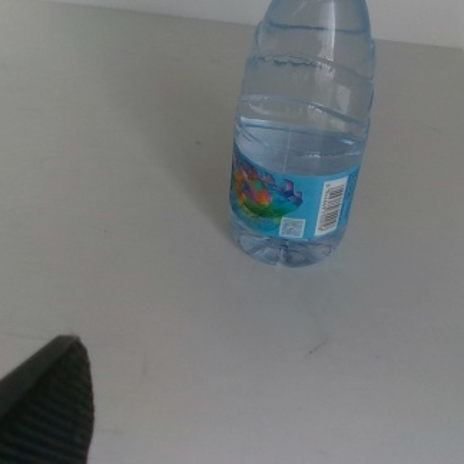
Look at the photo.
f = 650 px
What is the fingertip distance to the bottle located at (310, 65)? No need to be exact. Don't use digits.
one hundred eighty-five millimetres

